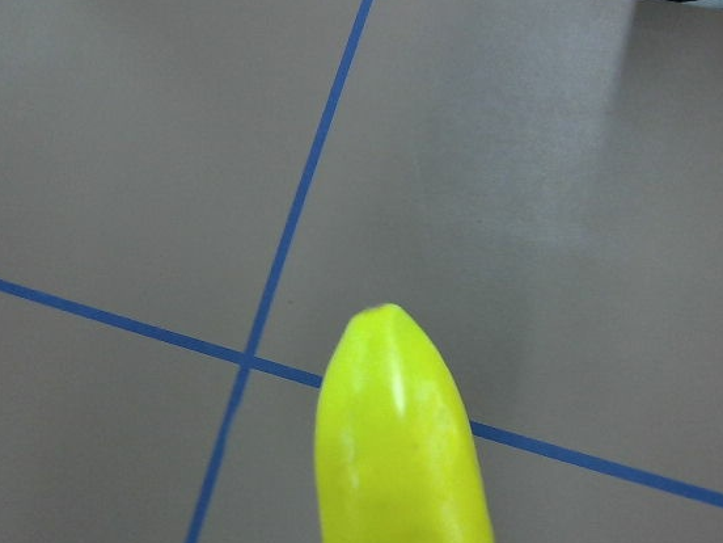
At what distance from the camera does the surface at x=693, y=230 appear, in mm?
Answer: 475 millimeters
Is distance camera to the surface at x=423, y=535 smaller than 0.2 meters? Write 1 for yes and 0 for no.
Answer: 1
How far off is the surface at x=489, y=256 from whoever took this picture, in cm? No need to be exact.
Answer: 51 centimeters
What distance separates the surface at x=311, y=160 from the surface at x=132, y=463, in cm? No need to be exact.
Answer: 31 centimeters
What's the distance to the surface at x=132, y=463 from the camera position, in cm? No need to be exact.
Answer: 53 centimeters
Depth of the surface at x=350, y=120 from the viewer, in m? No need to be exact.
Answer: 0.56 meters
